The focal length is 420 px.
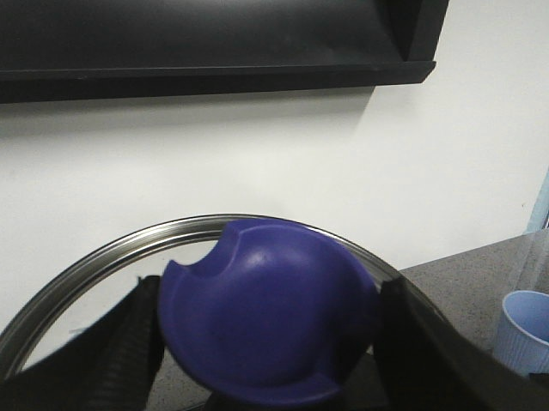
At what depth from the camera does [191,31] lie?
31.2cm

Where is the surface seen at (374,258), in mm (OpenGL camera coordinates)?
(47, -25, -203)

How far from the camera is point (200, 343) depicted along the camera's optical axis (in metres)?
0.105

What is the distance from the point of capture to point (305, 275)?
12.6 centimetres

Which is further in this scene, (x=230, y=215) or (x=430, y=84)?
(x=430, y=84)

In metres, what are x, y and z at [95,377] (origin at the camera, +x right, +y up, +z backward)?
(-0.025, -0.024, -0.061)

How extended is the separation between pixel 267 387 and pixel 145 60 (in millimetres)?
260

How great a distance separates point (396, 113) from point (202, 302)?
454 mm

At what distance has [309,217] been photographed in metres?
0.525

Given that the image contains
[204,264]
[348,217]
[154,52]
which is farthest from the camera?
[348,217]

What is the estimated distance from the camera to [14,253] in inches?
14.97

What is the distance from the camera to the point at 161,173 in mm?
410

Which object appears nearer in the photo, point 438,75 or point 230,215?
point 230,215

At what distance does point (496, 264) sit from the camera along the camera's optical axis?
682 millimetres

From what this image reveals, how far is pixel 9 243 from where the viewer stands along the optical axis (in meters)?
0.374

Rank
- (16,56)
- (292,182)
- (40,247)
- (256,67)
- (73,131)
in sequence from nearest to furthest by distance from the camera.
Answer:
(16,56) < (256,67) < (73,131) < (40,247) < (292,182)

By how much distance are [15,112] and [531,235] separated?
0.801 meters

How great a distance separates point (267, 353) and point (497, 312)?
1.906ft

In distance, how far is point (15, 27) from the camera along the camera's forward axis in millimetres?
264

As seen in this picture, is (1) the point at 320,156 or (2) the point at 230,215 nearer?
(2) the point at 230,215

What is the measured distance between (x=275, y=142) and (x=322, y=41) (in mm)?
123

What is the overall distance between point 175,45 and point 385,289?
0.265 metres

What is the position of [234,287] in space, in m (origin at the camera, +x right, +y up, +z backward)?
(-0.011, -0.023, -0.120)
